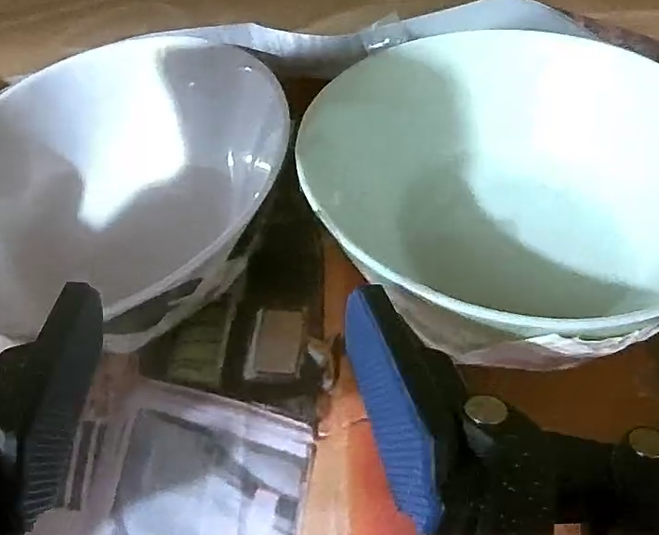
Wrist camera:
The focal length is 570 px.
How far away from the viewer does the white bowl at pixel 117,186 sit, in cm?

It's roughly 23.1 cm from the lens.

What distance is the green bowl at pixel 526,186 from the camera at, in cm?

20.4 cm.

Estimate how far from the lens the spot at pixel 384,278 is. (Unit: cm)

12.9 cm, roughly.

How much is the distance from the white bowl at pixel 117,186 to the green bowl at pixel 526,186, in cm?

They're about 16.6 cm apart.

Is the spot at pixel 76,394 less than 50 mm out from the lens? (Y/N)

N.

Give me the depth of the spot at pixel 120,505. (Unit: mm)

Roughly 157 mm from the viewpoint.

